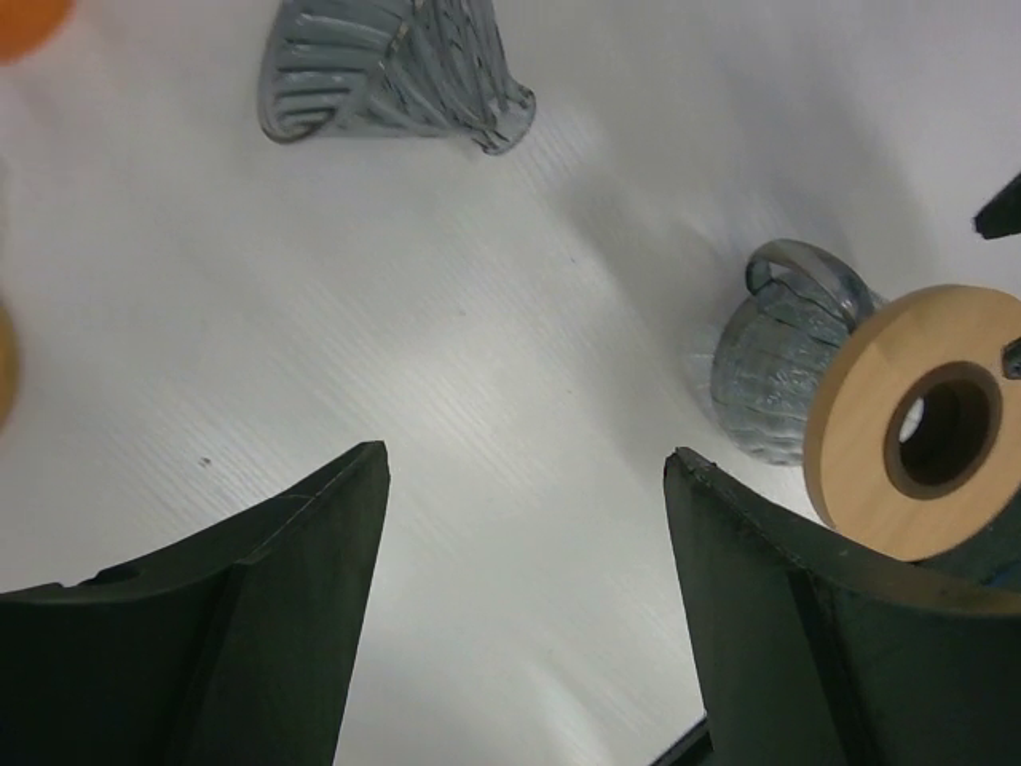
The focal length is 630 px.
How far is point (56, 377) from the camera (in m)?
0.258
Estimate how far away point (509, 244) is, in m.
0.294
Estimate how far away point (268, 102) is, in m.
0.252
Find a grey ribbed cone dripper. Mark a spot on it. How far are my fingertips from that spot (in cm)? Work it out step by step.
Where the fingertips would meet: at (522, 464), depth: about 14.9 cm
Grey ribbed cone dripper: at (391, 72), depth: about 25.3 cm
Ahead = object depth - fingertip depth = 25.3 - 14.9 = 10.4 cm
Right of the fingertips: about -5.3 cm
Down from the fingertips: about -14.6 cm
Straight-line distance = sqrt(ahead^2 + right^2 + down^2) = sqrt(10.4^2 + (-5.3)^2 + (-14.6)^2) = 18.7 cm
